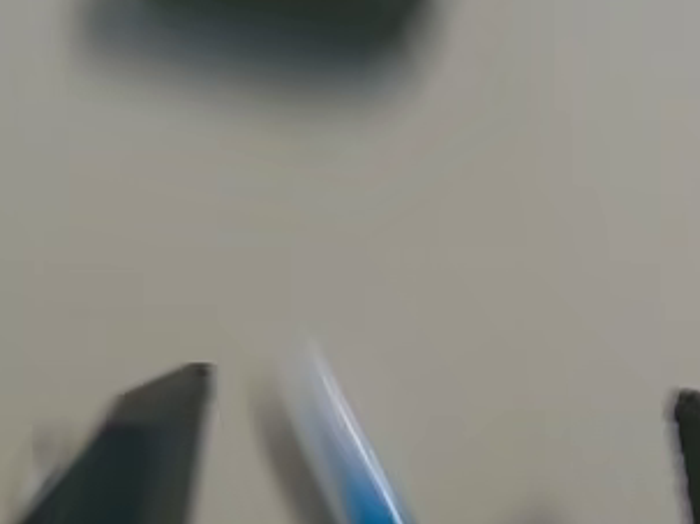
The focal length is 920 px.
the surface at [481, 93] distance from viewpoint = 18.8 cm.
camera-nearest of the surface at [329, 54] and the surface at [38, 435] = The surface at [38, 435].
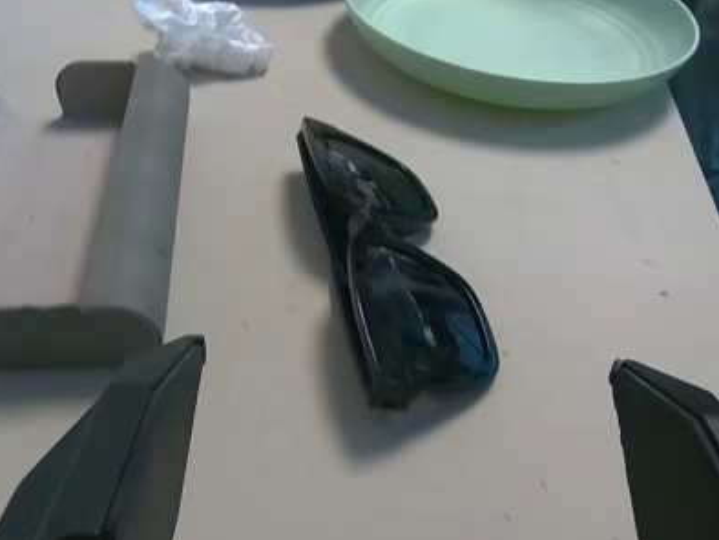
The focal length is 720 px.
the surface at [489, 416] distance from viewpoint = 23.3 cm.
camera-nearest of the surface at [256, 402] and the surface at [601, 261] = The surface at [256, 402].
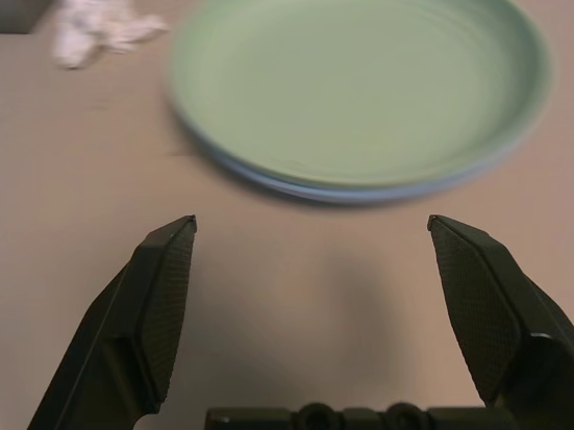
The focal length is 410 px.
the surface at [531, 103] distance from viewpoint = 19.2 cm.
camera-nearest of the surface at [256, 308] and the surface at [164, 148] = The surface at [256, 308].
